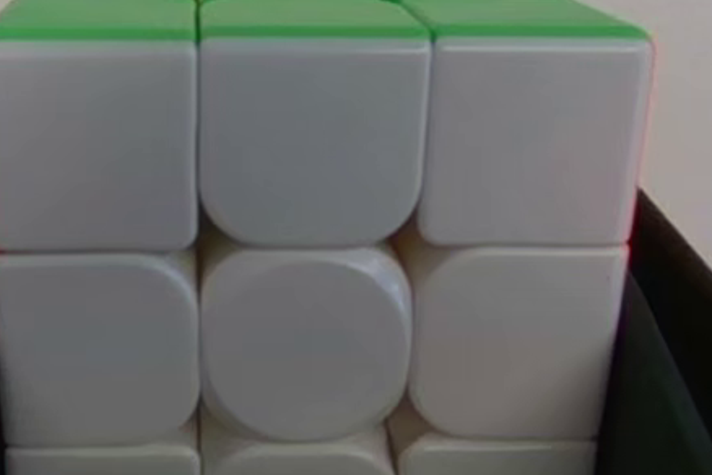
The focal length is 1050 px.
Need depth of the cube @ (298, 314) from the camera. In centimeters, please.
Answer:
9.9 centimeters
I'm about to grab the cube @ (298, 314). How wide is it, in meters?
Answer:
0.020 meters
